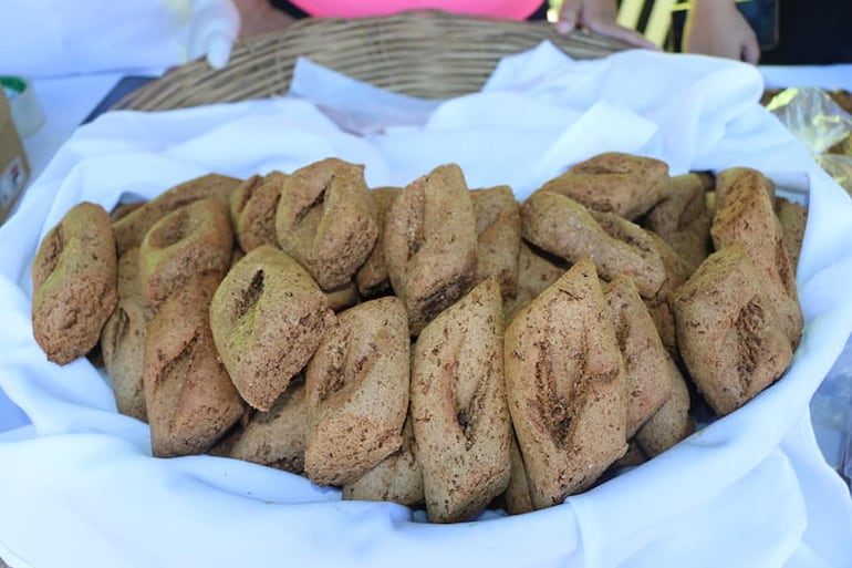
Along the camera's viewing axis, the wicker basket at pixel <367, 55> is 1071 millimeters out.
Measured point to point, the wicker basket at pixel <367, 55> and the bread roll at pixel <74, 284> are 452 millimeters apart.
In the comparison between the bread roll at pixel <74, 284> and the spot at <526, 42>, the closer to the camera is the bread roll at pixel <74, 284>.
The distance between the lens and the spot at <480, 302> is 655 millimeters.
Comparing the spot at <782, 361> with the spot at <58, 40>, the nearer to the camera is the spot at <782, 361>.
